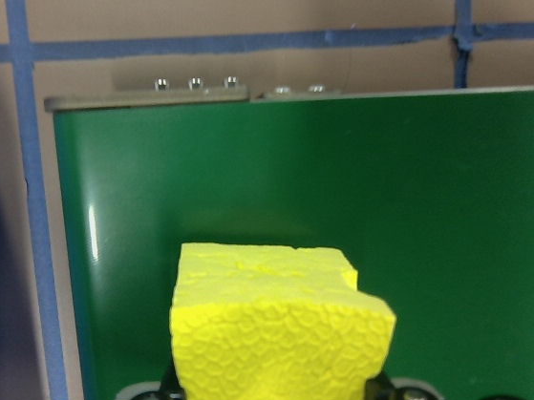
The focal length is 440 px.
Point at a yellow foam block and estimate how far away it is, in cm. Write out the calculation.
Pixel: (278, 339)
Edges: (172, 335), (391, 335)
Apparent size = 391 - 172 = 219 px
True size ≈ 5.5 cm
Depth = focal length · true size / apparent size = 440 · 5.5 / 219 = 11.1 cm
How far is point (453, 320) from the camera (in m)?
0.193
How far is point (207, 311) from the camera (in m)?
0.110
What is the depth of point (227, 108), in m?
0.178
